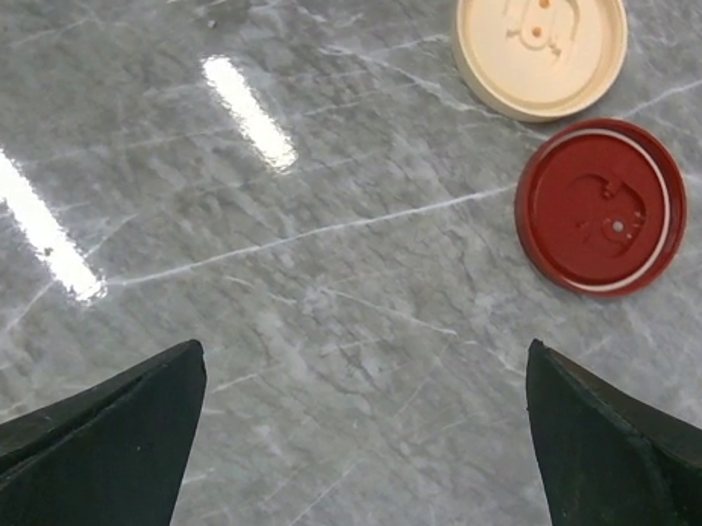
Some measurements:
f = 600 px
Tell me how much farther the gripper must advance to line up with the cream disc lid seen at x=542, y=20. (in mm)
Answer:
about 307 mm
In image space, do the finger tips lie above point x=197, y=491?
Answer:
yes
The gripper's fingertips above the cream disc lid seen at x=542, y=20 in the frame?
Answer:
no
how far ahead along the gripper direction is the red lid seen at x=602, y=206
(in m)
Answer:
about 0.219 m
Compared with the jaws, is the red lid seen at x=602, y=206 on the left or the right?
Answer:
right
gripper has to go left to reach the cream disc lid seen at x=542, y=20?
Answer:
no
